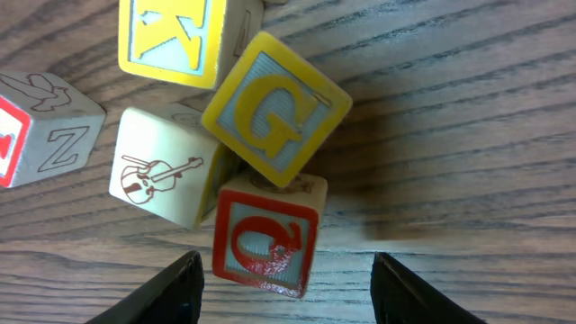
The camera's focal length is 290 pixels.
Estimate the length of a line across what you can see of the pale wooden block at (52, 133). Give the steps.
Physical size ~ 4.1 cm
Endpoints: (52, 75), (52, 175)
Apparent size = 175 - 75 = 100 px
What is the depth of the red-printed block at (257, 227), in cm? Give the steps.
Physical size ~ 2.9 cm
Endpoints: (217, 219), (315, 239)
Apparent size = sqrt((315 - 217)**2 + (239 - 219)**2) = 100 px
Distance from the camera = focal length * physical size / apparent size = 290 * 2.9 / 100 = 8.4 cm
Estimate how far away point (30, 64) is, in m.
0.12
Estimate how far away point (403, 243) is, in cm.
10.9
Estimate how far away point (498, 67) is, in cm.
9.0
